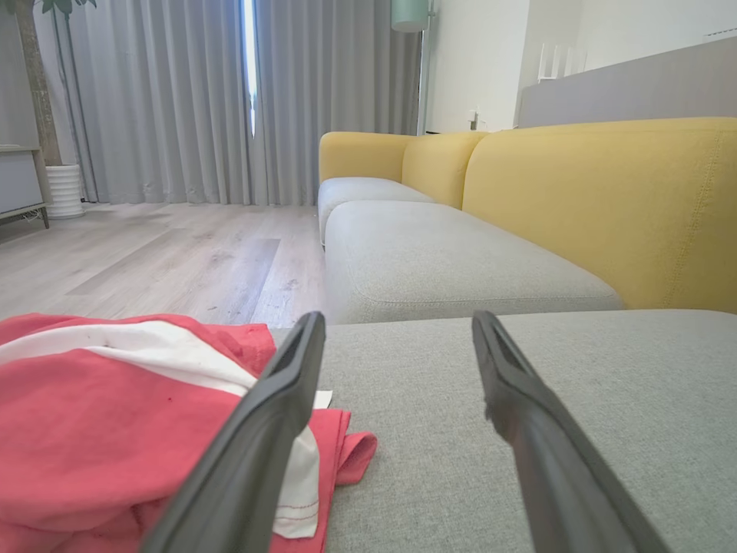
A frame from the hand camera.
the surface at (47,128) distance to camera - 102.0 in
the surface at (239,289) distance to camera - 61.3 in
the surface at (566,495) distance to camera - 2.2 in
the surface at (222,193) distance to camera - 137.6 in
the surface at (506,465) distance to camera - 9.2 in
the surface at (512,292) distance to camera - 26.6 in
